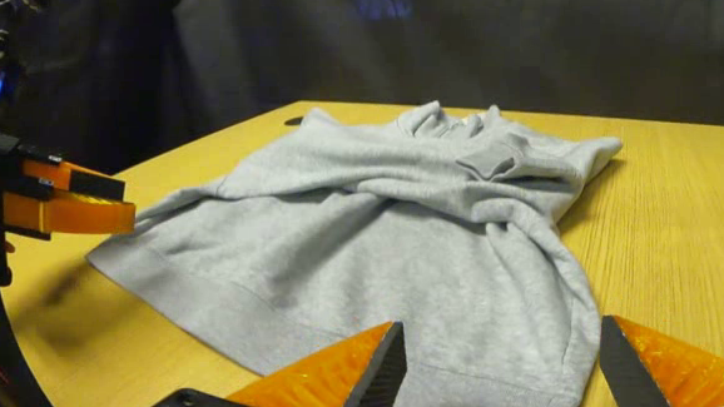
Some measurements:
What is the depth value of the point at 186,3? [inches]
39.1
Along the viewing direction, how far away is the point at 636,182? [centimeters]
35.1
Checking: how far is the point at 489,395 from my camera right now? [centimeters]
18.8
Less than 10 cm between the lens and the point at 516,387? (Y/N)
N
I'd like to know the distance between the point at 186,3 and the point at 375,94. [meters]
0.745
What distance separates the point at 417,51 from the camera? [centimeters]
68.9
